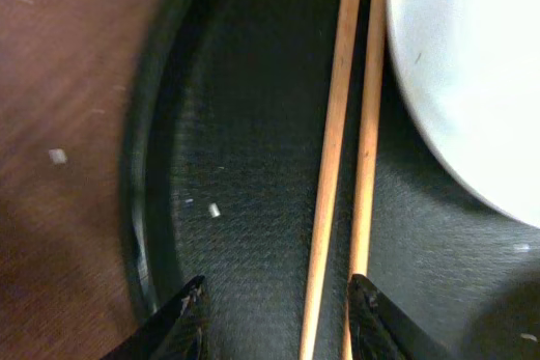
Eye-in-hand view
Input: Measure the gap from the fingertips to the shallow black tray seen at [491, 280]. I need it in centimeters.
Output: 11.7 cm
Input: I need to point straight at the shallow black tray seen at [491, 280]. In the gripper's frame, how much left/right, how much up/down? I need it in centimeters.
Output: right: 9.9 cm and down: 4.1 cm
